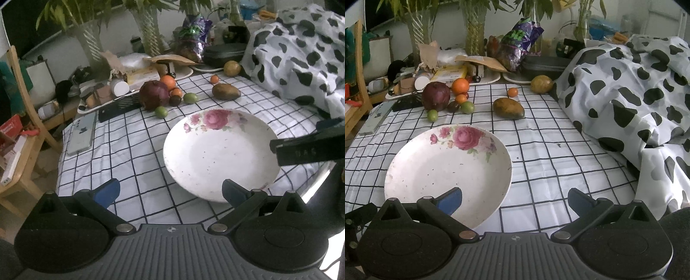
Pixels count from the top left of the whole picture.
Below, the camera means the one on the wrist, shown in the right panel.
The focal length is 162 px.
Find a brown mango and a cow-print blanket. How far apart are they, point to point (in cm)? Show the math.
Brown mango: pixel (508, 108), depth ~ 33.1 cm
Cow-print blanket: pixel (635, 103), depth ~ 30.4 cm
Offset across the image ~ 31.2 cm
Depth offset = 33.1 - 30.4 = 2.7 cm
Straight-line distance = sqrt(offset across the image**2 + depth offset**2) = sqrt(31.2**2 + 2.7**2) = 31.3 cm
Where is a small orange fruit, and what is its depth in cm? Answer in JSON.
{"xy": [513, 92], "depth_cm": 41.5}
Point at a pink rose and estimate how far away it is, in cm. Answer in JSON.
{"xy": [466, 137], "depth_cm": 28.0}
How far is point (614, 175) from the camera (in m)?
0.253
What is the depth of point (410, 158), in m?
0.238
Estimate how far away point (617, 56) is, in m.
0.353
